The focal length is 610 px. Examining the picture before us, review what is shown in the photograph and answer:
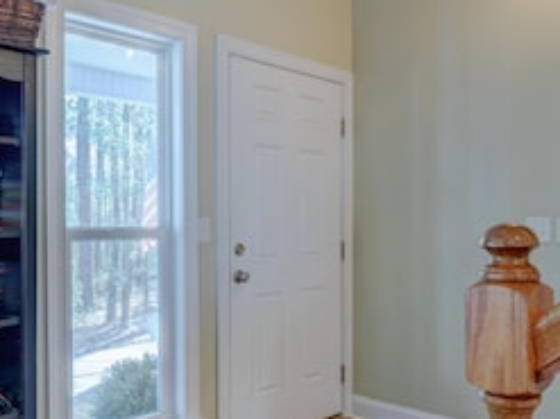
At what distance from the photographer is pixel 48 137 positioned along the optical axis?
2.30 m

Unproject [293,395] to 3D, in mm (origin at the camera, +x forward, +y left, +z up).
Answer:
(3225, -79, -991)

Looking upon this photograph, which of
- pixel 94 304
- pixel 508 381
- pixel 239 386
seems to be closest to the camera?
pixel 508 381

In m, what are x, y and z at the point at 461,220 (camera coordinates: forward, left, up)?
(3.10, -0.93, -0.06)

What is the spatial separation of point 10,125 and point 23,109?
12 centimetres

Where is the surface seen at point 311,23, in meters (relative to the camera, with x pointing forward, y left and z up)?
(3.35, -0.18, 1.00)

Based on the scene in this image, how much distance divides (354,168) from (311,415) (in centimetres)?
141

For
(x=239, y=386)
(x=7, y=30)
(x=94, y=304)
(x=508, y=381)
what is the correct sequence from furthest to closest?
(x=239, y=386) → (x=94, y=304) → (x=7, y=30) → (x=508, y=381)

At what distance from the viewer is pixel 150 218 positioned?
2716 mm

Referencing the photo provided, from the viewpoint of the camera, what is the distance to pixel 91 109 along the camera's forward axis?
252 centimetres

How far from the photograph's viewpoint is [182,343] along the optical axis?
8.99 ft

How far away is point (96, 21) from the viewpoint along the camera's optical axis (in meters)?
2.47

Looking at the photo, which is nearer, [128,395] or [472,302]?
[472,302]

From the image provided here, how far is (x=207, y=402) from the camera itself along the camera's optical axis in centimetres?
284

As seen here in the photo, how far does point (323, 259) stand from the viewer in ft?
11.1

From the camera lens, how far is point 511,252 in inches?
28.6

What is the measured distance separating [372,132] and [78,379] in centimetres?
201

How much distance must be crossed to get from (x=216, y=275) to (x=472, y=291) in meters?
2.21

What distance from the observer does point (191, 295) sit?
2.77 metres

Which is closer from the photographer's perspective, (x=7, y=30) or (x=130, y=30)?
(x=7, y=30)

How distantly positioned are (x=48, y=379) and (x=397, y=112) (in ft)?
7.17

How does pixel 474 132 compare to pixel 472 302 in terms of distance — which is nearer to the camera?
pixel 472 302

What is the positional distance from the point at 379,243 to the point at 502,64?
1145 millimetres
